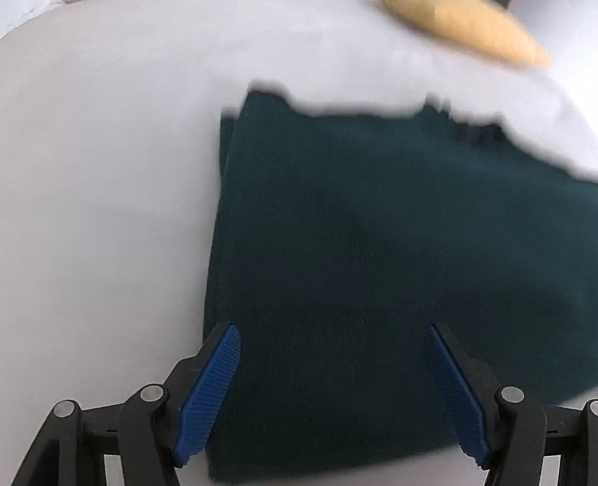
> Where in the image can you see the dark green knitted garment? Return JSON.
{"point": [420, 261]}
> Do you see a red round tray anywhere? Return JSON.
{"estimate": false}
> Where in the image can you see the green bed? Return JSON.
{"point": null}
